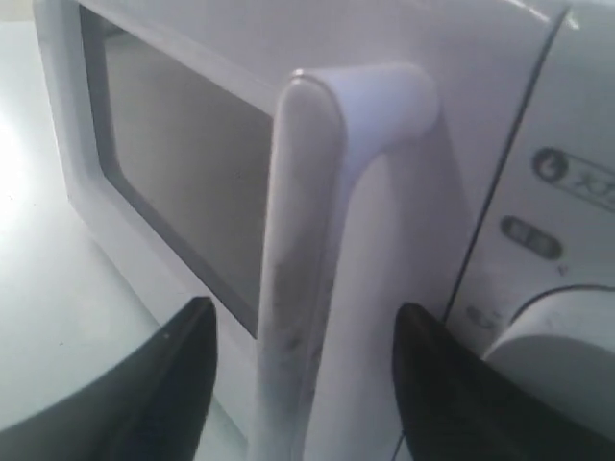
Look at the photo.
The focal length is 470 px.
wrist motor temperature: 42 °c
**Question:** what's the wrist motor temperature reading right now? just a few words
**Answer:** 42 °c

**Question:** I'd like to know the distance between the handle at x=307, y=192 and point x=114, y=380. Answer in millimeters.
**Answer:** about 53 mm

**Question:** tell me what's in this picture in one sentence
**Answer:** a close-up of a white appliance that looks like a microwave, with a dark window, a chunky handle and a control panel, and two dark gripper fingers at the bottom.

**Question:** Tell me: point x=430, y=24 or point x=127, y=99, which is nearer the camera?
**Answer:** point x=430, y=24

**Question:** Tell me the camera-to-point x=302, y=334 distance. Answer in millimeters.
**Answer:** about 128 mm

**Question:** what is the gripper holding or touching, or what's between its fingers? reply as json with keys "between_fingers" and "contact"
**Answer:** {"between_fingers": "white handle", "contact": "unclear"}

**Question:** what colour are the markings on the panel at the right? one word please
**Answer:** grey

